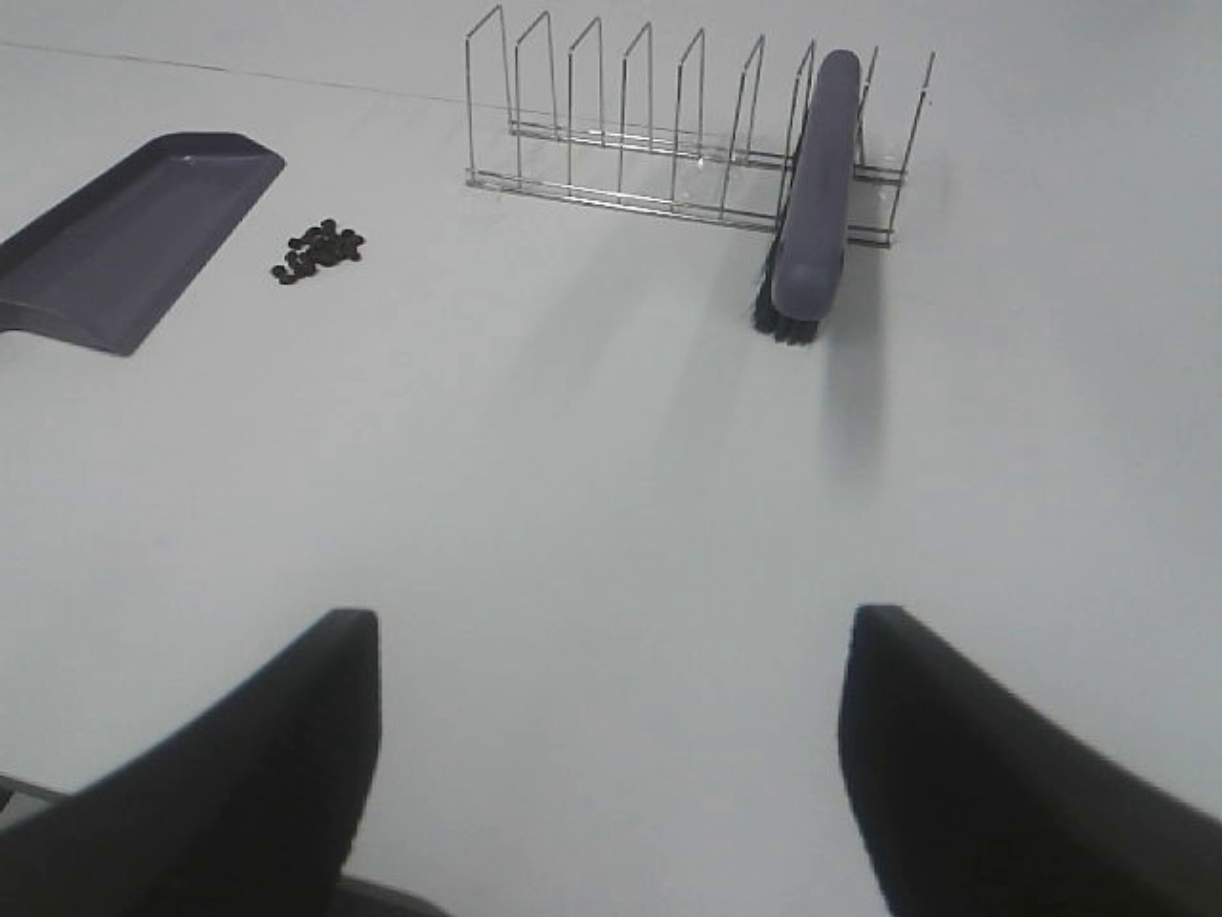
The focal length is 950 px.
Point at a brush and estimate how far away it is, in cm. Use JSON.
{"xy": [810, 190], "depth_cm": 47.5}
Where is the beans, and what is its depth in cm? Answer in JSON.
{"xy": [321, 251], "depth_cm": 61.2}
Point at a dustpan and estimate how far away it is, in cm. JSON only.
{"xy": [117, 237], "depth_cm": 61.5}
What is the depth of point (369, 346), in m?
0.551
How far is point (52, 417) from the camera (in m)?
0.505
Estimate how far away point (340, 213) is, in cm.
64.5
